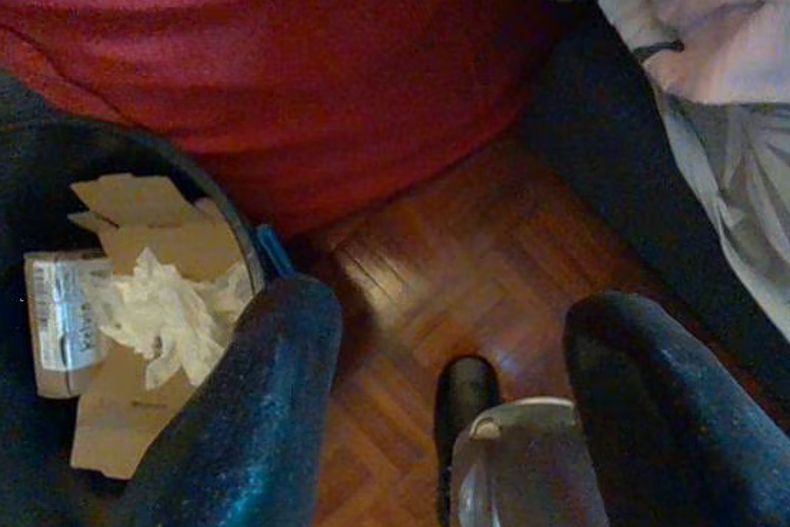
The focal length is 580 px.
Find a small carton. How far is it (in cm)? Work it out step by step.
Position in the image: (69, 344)
Edges: (67, 252), (67, 397)
Apparent size = 397 − 252 = 145 px
Actual size ≈ 12.8 cm
Depth = focal length × actual size / apparent size = 580 × 12.8 / 145 = 51.2 cm
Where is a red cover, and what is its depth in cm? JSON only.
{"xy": [326, 73], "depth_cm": 38.2}
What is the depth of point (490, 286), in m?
0.639
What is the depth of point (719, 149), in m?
0.372
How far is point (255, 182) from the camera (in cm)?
46.0
